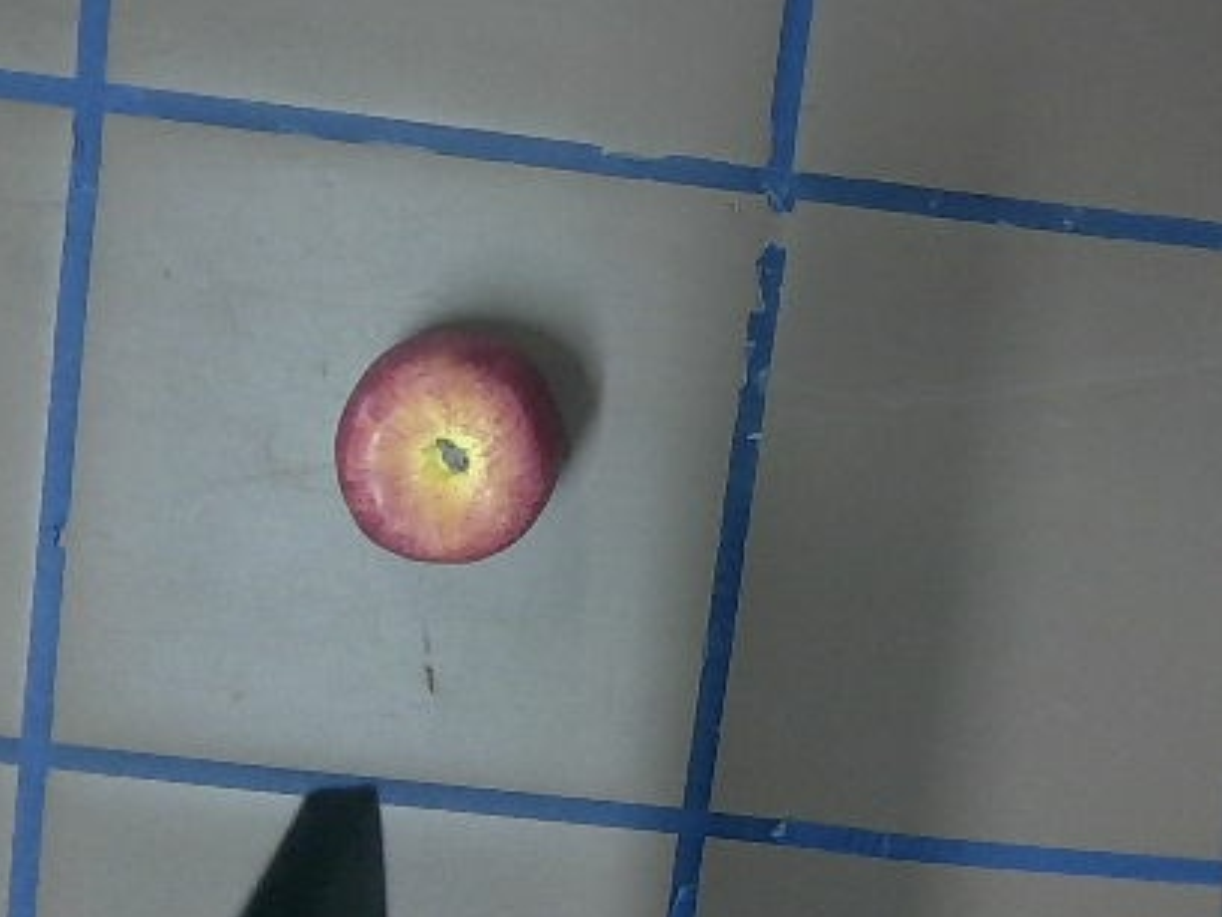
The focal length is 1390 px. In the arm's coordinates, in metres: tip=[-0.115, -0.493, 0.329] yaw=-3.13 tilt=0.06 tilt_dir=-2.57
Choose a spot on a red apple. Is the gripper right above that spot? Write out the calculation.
Red apple: at (452, 440)
Going straight down, the gripper lands at: (682, 399)
Offset right in the image ≈ -0.074 m
Offset up in the image ≈ -0.002 m
Image right, in the arm's axes = (cos(yaw), sin(yaw)) = (cos(-3.13), sin(-3.13)) = (-1.000, -0.012)
Image up, in the arm's axes = (-sin(yaw), cos(yaw)) = (0.012, -1.000)
Move = offset right × image right + offset up × image up = -0.074 × (-1.000, -0.012) + (-0.002) × (0.012, -1.000) = (0.074, 0.003) m
New position = tip + move = (-0.115, -0.493) + (0.074, 0.003) = (-0.041, -0.490) m
Length of the move = √(0.074² + 0.003²) = 0.074 m
Lined up (within 0.02 m)? 0.074 ≥ 0.02, so no
